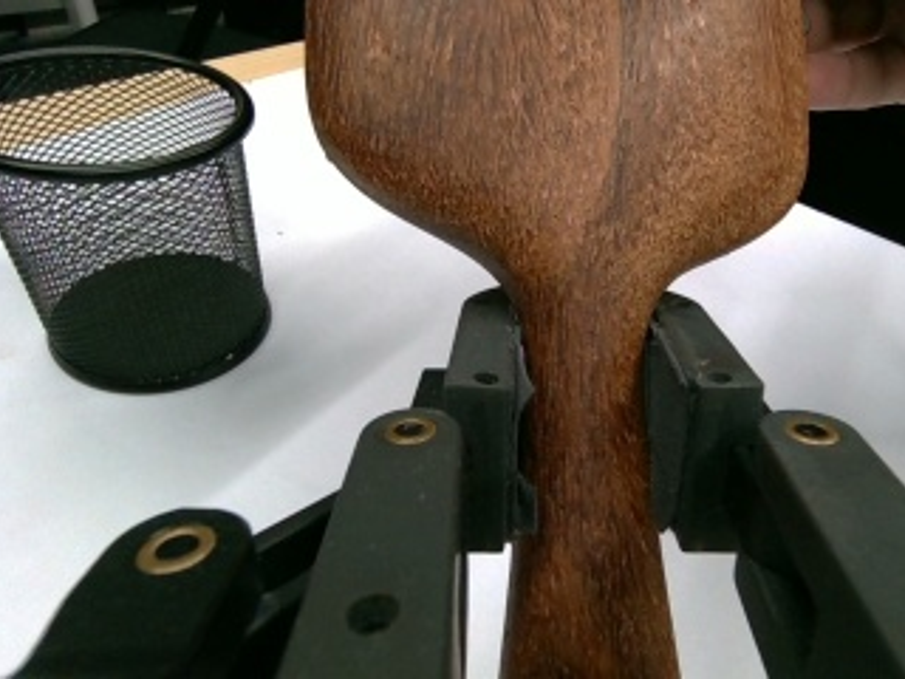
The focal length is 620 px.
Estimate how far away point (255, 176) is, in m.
0.354
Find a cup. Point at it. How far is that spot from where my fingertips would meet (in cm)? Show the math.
Where the fingertips would meet: pixel (592, 350), depth ≈ 11.2 cm
Cup: pixel (94, 134), depth ≈ 22.7 cm
Ahead = object depth - fingertip depth = 22.7 - 11.2 = 11.5 cm
Right of the fingertips ≈ -17.5 cm
Down from the fingertips ≈ -7.9 cm
Total distance = √(ahead² + right² + down²) = √(11.5² + (-17.5)² + (-7.9)²) = 22.4 cm
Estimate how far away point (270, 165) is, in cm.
36.5
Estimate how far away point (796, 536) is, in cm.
6.1
